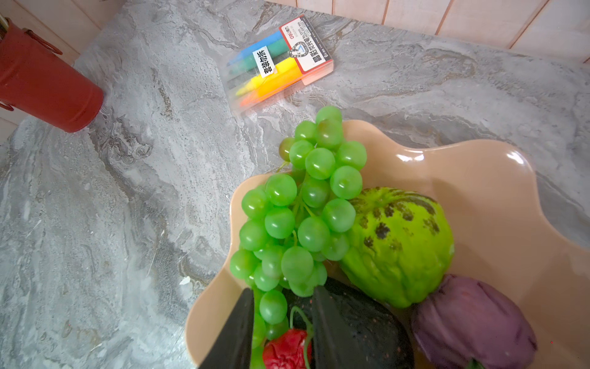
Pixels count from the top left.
| gripper tip distance to the highlighter pack at (x=287, y=60) | 25.3 centimetres |
| gripper tip distance to the purple ball at (x=470, y=323) | 10.9 centimetres |
| gripper tip distance to the bumpy lime-green ball at (x=396, y=260) | 6.9 centimetres |
| gripper tip distance to the fruit bowl at (x=476, y=176) | 15.1 centimetres |
